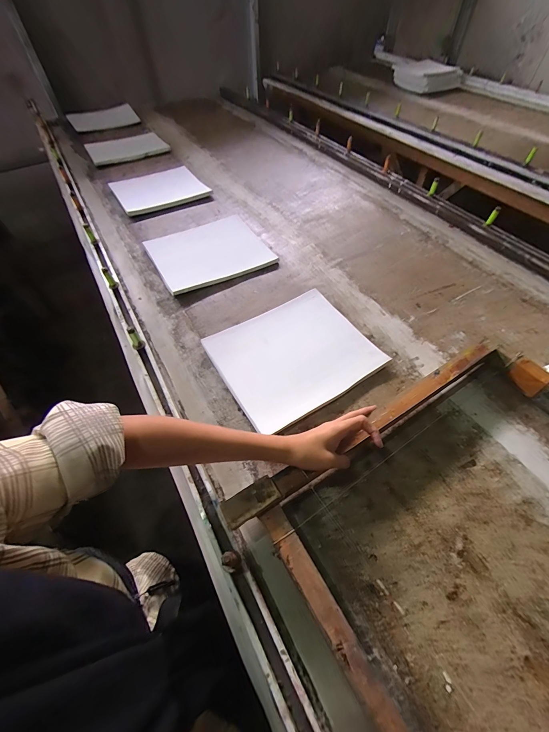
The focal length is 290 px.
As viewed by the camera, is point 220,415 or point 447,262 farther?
point 447,262

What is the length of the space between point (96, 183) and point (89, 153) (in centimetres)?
31.4

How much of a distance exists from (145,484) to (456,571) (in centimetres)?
114.5

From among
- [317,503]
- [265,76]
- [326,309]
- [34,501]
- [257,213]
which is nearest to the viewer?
[34,501]

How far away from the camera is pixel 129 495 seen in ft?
3.861

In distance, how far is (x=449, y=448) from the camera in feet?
1.502

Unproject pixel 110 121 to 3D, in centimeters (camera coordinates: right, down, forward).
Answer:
(-77.3, -115.2, 139.0)

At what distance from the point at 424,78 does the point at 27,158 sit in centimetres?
222.1

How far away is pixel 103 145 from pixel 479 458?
1586mm

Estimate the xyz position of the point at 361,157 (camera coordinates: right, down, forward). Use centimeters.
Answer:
(31.1, -74.7, 105.7)

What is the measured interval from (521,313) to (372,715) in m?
0.715

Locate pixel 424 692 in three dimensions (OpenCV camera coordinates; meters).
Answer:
(0.156, 0.341, 0.308)

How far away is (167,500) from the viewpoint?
4.003 feet

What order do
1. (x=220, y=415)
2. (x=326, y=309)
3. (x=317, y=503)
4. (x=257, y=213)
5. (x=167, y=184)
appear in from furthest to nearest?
1. (x=167, y=184)
2. (x=257, y=213)
3. (x=326, y=309)
4. (x=220, y=415)
5. (x=317, y=503)

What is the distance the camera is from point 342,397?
507 mm

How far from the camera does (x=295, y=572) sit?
32.7 centimetres

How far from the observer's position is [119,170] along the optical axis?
105.7cm

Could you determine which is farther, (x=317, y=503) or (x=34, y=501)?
(x=317, y=503)

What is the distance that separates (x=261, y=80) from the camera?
1.976 metres

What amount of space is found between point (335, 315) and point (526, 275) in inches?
19.78

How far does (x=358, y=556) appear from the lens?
1.240 feet

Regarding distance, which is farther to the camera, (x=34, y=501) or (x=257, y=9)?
(x=257, y=9)

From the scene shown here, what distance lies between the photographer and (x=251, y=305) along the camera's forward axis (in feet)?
2.109
